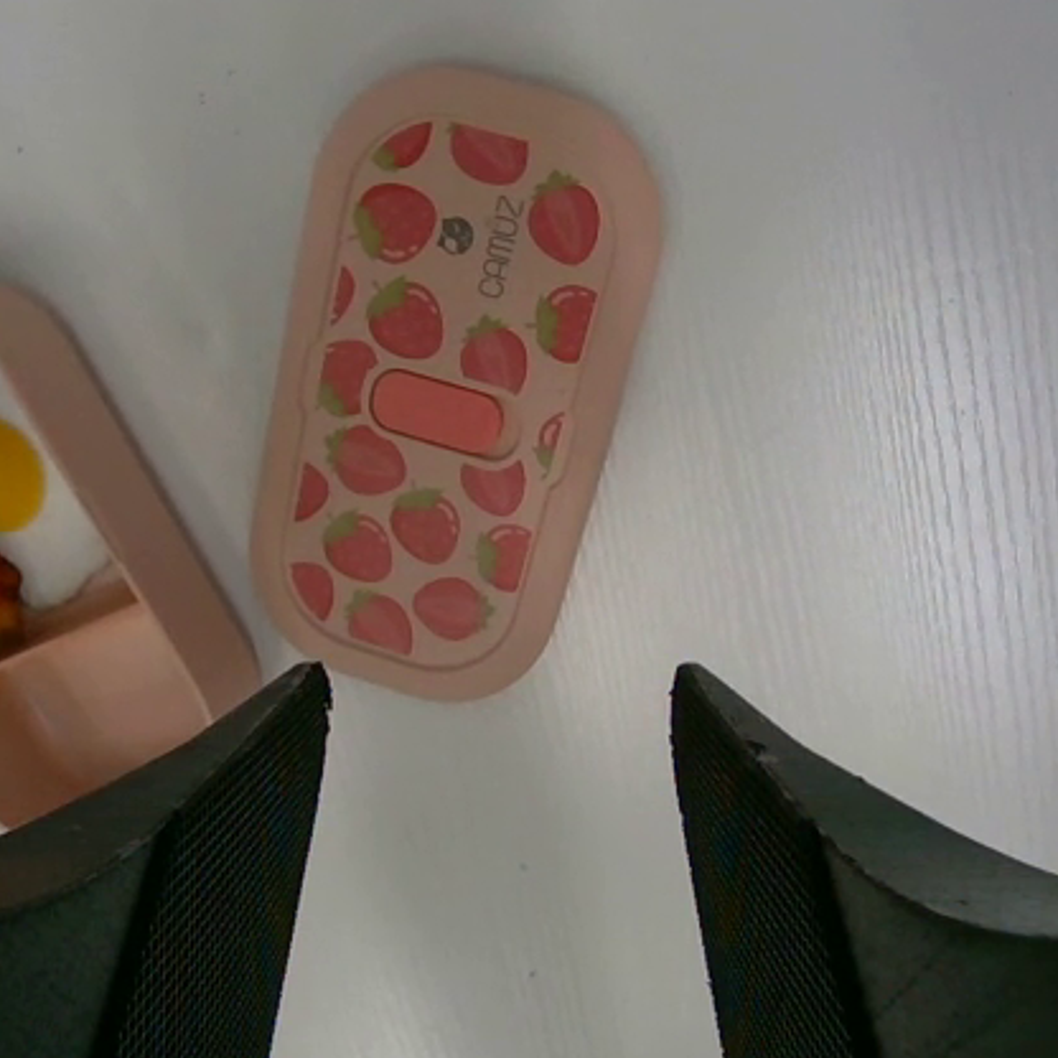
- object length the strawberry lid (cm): 18.8
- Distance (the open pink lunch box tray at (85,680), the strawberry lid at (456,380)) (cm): 18.0
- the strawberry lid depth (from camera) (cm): 29.5
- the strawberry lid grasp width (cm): 10.3
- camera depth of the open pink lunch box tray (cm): 35.7
